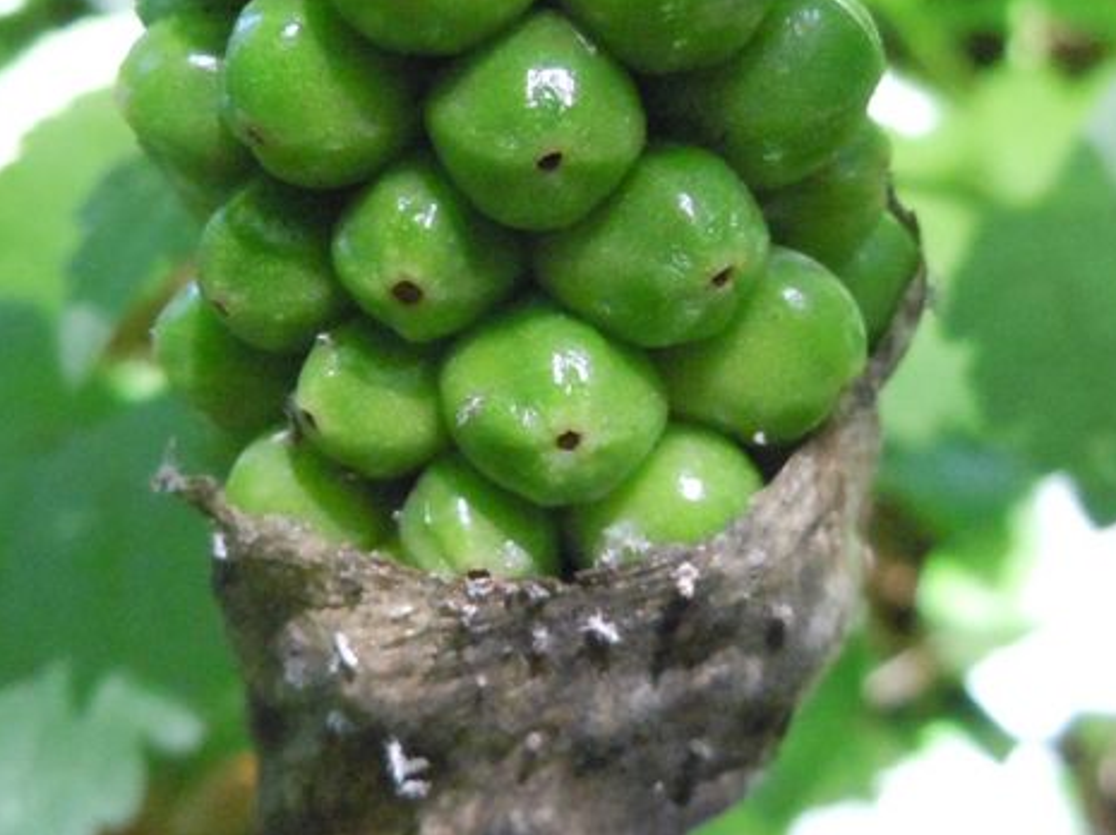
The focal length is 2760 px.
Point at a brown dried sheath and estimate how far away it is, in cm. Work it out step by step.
Location: (538, 680)
Edge pixels: (265, 769), (855, 584)
Size in pixels = √((855 - 265)² + (769 - 584)²) = 618 px
Actual size ≈ 3.0 cm
Distance from the camera = focal length × actual size / size in pixels = 2760 × 3.0 / 618 = 13.4 cm
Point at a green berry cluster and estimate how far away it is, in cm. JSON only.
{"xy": [514, 22], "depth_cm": 13.2}
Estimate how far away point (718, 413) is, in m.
0.14
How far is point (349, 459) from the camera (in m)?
0.13
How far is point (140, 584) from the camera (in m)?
0.18
